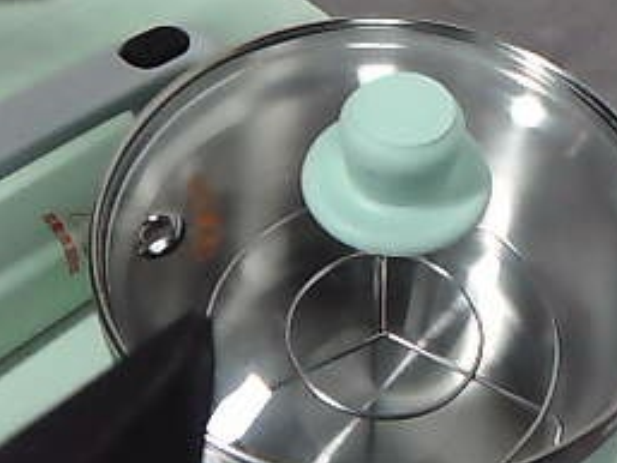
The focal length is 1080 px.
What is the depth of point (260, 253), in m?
0.340
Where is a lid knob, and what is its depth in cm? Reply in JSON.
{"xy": [394, 173], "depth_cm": 26.0}
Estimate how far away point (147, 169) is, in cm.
30.6
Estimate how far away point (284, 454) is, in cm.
28.6
